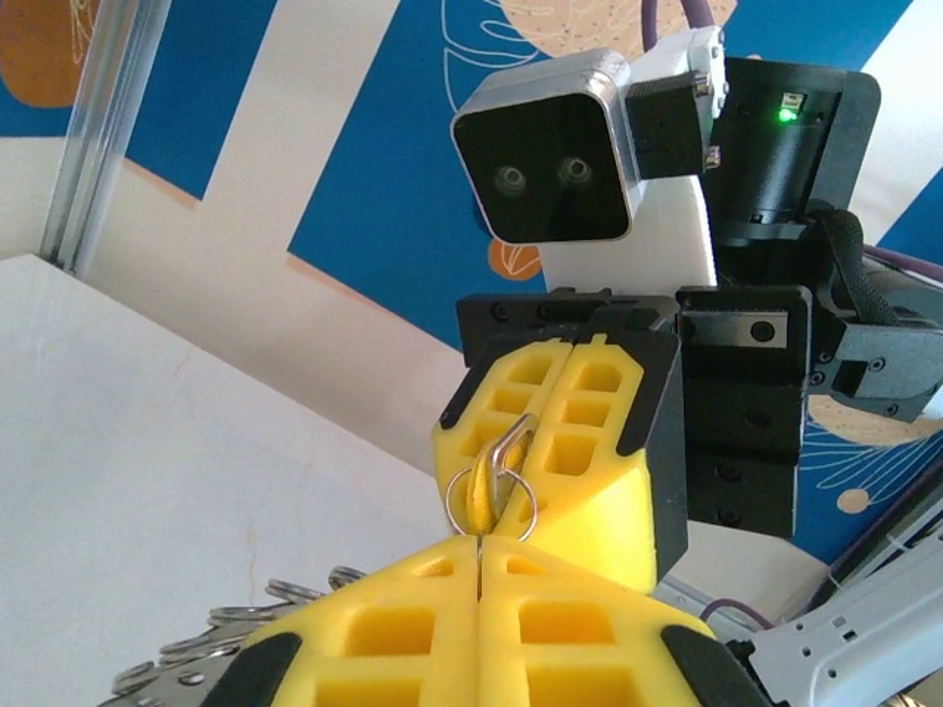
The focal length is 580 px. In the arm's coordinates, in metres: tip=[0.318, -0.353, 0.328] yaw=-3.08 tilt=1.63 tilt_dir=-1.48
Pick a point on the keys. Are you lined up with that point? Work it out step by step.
Keys: at (481, 504)
Going straight down, the gripper lands: below the image
Offset right in the image: about 0.001 m
Offset up in the image: about 0.022 m
Image right, in the arm's axes = (cos(yaw), sin(yaw)) = (cos(-3.08), sin(-3.08)) = (-0.998, -0.062)
Image up, in the arm's axes = (-sin(yaw), cos(yaw)) = (0.062, -0.998)
Move = offset right * image right + offset up * image up = 0.001 * (-0.998, -0.062) + 0.022 * (0.062, -0.998) = (0.000, -0.022) m
Goal = tip + move = (0.318, -0.353) + (0.000, -0.022) = (0.318, -0.375) m
Length of the move = sqrt(0.000^2 + (-0.022)^2) = 0.022 m
Lined up (within 0.02 m)? 0.022 >= 0.02, so no
